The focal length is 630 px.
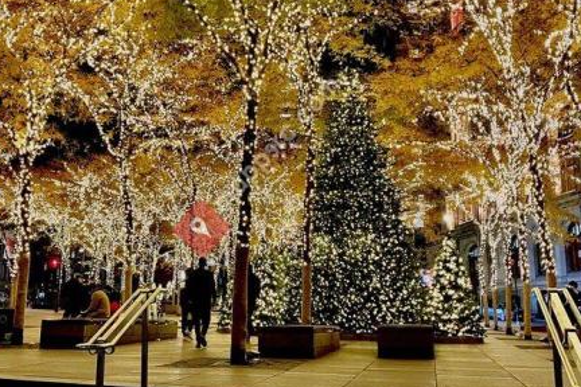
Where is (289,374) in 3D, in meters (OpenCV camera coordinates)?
(-0.01, 2.52, 8.92)

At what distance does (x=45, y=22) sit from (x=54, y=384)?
29.0ft

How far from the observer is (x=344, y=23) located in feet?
52.5

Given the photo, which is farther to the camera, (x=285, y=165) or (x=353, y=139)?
(x=285, y=165)

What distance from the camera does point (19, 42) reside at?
45.2ft

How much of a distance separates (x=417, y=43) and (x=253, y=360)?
11425 mm

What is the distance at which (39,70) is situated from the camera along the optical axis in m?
13.5

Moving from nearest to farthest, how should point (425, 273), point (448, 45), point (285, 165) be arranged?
point (448, 45) < point (425, 273) < point (285, 165)

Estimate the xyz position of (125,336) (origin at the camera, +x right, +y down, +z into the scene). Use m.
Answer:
(-3.60, 3.12, 13.73)

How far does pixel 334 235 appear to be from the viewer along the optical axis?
56.5ft

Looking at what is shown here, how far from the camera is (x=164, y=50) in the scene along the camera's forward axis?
16809 millimetres

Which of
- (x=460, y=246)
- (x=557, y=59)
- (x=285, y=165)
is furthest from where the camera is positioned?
(x=460, y=246)

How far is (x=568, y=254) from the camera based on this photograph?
36248mm

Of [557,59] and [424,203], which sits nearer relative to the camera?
[557,59]

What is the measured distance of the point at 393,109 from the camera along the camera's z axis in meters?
20.4

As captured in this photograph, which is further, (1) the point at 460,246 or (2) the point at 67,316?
(1) the point at 460,246

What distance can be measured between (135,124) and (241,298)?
317 inches

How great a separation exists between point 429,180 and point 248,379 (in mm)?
17612

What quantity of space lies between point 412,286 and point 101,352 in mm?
11840

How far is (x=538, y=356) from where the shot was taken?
1272cm

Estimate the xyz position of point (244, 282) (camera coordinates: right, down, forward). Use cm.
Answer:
(-79, 151, 1070)

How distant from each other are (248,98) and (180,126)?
9.05 meters

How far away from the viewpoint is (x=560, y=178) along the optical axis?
3651cm
